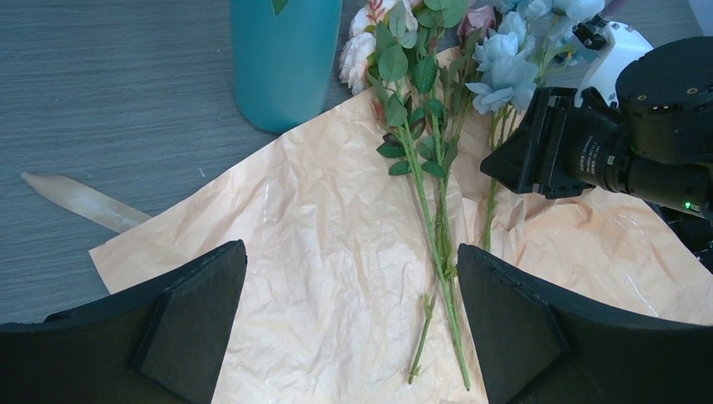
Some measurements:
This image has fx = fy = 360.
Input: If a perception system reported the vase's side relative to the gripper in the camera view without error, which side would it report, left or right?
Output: Left.
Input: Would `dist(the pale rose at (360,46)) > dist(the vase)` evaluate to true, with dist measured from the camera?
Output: Yes.
